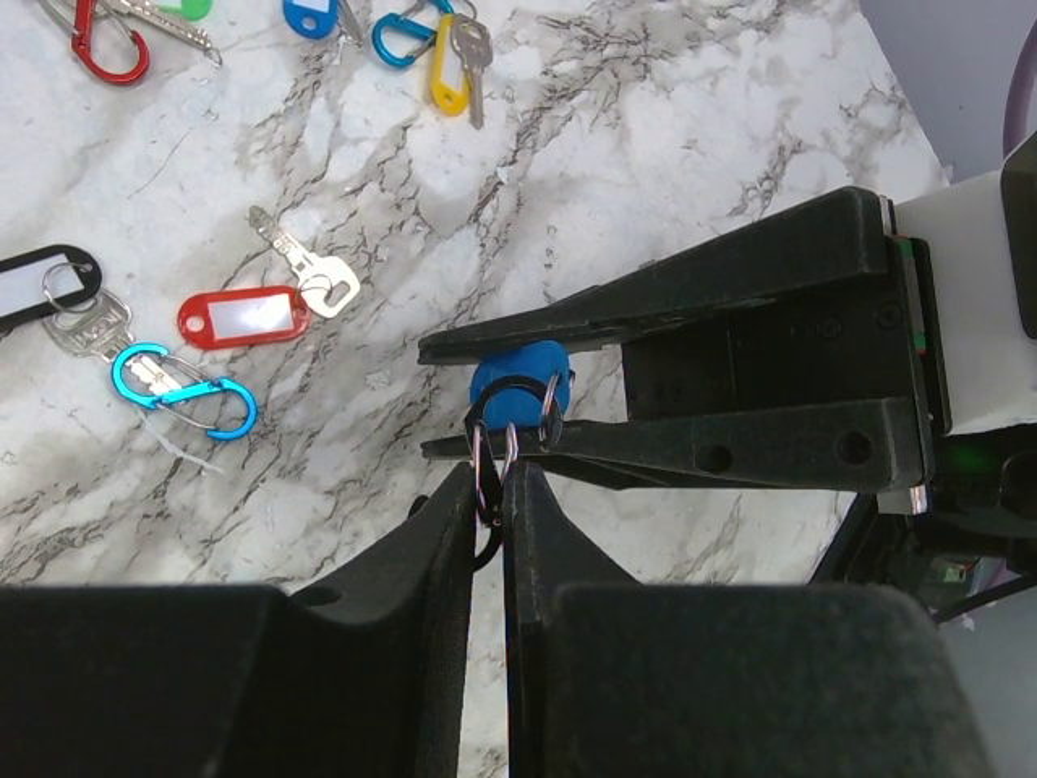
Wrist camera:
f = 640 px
Q: Which way, right or left, should you tell someone standing behind the camera and facing the same way to turn so the red key tag at (238, 316) is straight ahead?
(a) left
(b) right
A: a
Q: If the robot shifts sideways to the camera's left, does it go toward or away from the red key tag at (238, 316)?
(a) away from
(b) toward
A: b
